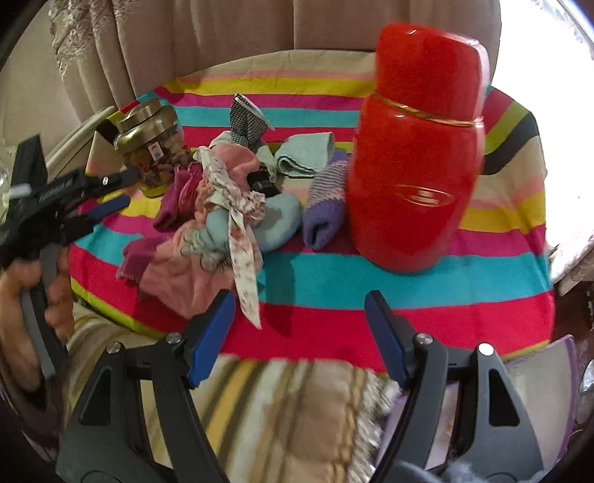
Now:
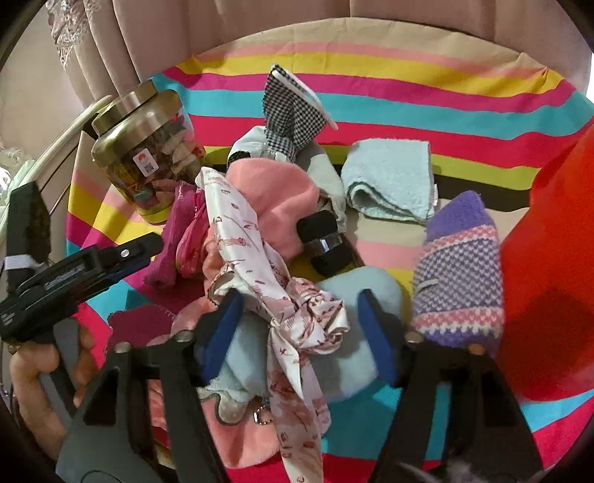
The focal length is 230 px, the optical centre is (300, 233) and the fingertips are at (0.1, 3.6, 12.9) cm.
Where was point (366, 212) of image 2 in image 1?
[289, 174]
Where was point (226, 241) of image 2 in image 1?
[213, 173]
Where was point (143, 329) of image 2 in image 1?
[150, 247]
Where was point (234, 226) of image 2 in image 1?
[216, 167]
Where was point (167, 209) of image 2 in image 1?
[166, 183]
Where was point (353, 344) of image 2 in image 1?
[273, 222]
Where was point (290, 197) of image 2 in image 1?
[243, 163]
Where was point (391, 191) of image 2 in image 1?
[303, 160]
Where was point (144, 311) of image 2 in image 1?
[152, 239]
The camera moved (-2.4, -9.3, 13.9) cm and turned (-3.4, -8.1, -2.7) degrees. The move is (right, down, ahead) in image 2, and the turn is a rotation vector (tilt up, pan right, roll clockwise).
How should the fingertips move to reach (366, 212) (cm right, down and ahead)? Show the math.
Match in image 1: (289, 174)
Lens distortion: small
With the camera's turn undone = (289, 174) rotated by (3.4, 8.1, 2.7) degrees = (325, 159)
Disparity in y = 159 − 212 = -53 px
Pixels from centre = 159 − 233 = -74 px
Depth = (focal length × move down − pixels from centre × move ahead) ÷ disparity = (230 × (-9.3) − (-74) × 13.9) ÷ (-53) = (-2139 − (-1028.6)) ÷ (-53) = -1110.4 ÷ (-53) = 21.0 cm
Right of the camera ≈ 6.2 cm
Down from the camera ≈ -1.9 cm
From the fingertips = (right, down, depth) − fingertips = (6.2, -1.9, 21.0) − (0.1, 3.6, 12.9) = (6.1, -5.5, 8.1) cm
Between the fingers? no
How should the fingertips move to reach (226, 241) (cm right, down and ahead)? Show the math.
Match in image 1: (213, 173)
Lens distortion: too large to triangulate
Estimated depth ≈ 11.3 cm
Right of the camera ≈ -3.8 cm
Down from the camera ≈ 0.4 cm
From the fingertips = (right, down, depth) − fingertips = (-3.8, 0.4, 11.3) − (0.1, 3.6, 12.9) = (-3.9, -3.2, -1.6) cm
Between the fingers? no
